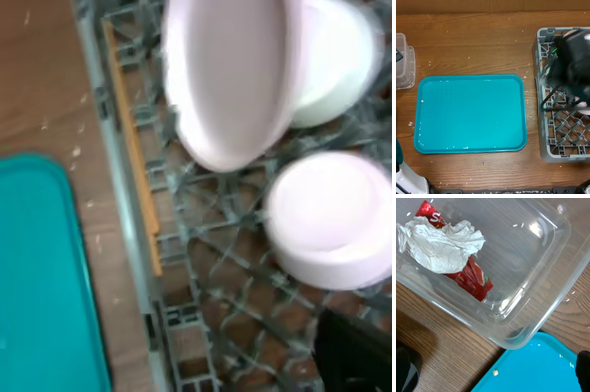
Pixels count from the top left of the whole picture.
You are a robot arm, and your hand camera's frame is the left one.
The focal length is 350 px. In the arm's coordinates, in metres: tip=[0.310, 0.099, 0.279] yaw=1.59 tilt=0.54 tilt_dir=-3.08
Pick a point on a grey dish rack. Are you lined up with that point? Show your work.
Grey dish rack: at (238, 305)
Going straight down, the gripper lands at: (153, 259)
Error right in the picture ≈ 0.086 m
Error up in the picture ≈ -0.046 m
Picture right, in the arm's axes = (cos(yaw), sin(yaw)) = (cos(1.59), sin(1.59)) = (-0.019, 1.000)
Picture up, in the arm's axes = (-sin(yaw), cos(yaw)) = (-1.000, -0.019)
Move = error right · picture right + error up · picture up = 0.086 · (-0.019, 1.000) + (-0.046) · (-1.000, -0.019) = (0.044, 0.087) m
Target = tip + move = (0.310, 0.099) + (0.044, 0.087) = (0.354, 0.186) m
Distance to move = √(0.044² + 0.087²) = 0.097 m
Lined up (within 0.02 m)? 0.097 ≥ 0.02, so no
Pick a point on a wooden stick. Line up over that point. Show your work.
Wooden stick: at (133, 164)
Going straight down, the gripper lands at: (153, 259)
Error right in the picture ≈ -0.022 m
Error up in the picture ≈ 0.096 m
Picture right, in the arm's axes = (cos(yaw), sin(yaw)) = (cos(1.59), sin(1.59)) = (-0.019, 1.000)
Picture up, in the arm's axes = (-sin(yaw), cos(yaw)) = (-1.000, -0.019)
Move = error right · picture right + error up · picture up = -0.022 · (-0.019, 1.000) + 0.096 · (-1.000, -0.019) = (-0.096, -0.024) m
Target = tip + move = (0.310, 0.099) + (-0.096, -0.024) = (0.214, 0.075) m
Distance to move = √((-0.096)² + (-0.024)²) = 0.099 m
Lined up to begin with (within 0.02 m)? 0.099 ≥ 0.02, so no
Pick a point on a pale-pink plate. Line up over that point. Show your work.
Pale-pink plate: at (230, 80)
Going straight down, the gripper lands at: (153, 259)
Error right in the picture ≈ 0.061 m
Error up in the picture ≈ 0.150 m
Picture right, in the arm's axes = (cos(yaw), sin(yaw)) = (cos(1.59), sin(1.59)) = (-0.019, 1.000)
Picture up, in the arm's axes = (-sin(yaw), cos(yaw)) = (-1.000, -0.019)
Move = error right · picture right + error up · picture up = 0.061 · (-0.019, 1.000) + 0.150 · (-1.000, -0.019) = (-0.151, 0.058) m
Target = tip + move = (0.310, 0.099) + (-0.151, 0.058) = (0.159, 0.157) m
Distance to move = √((-0.151)² + 0.058²) = 0.162 m
Lined up to begin with (within 0.02 m)? 0.162 ≥ 0.02, so no
